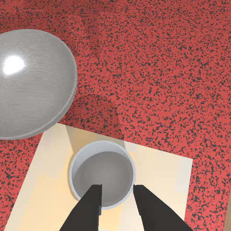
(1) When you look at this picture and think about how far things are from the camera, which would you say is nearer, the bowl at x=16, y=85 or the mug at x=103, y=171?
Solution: mug
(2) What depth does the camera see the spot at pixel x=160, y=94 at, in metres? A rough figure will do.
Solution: 0.37
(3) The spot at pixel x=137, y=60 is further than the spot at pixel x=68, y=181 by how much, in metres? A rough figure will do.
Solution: 0.08
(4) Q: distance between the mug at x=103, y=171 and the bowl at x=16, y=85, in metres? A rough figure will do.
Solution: 0.23
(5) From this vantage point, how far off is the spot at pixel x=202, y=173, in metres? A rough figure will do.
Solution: 0.33
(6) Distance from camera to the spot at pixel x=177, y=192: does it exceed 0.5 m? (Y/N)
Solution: N
